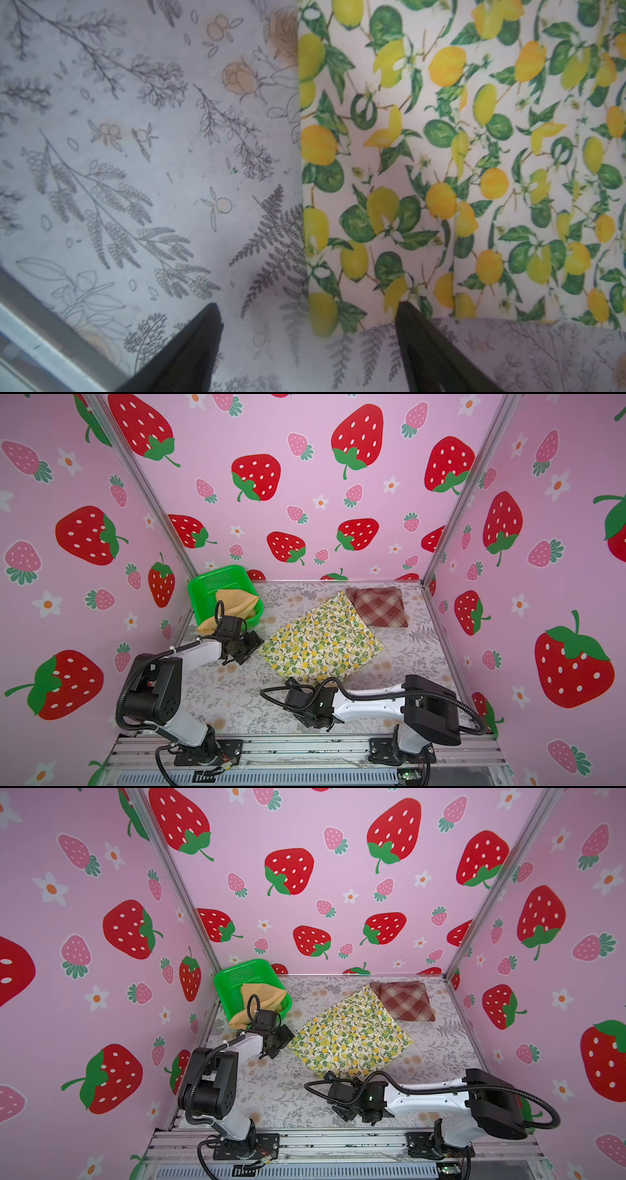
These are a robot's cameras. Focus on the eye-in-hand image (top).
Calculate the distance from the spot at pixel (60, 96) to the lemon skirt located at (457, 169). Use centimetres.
22.4 centimetres.
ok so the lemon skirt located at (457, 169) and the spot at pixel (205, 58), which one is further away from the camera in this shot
The lemon skirt located at (457, 169).
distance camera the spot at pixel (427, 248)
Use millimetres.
142 millimetres.
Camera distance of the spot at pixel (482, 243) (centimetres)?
15.1 centimetres.
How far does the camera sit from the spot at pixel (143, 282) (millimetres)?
114 millimetres.
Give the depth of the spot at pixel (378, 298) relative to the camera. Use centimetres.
13.2 centimetres.
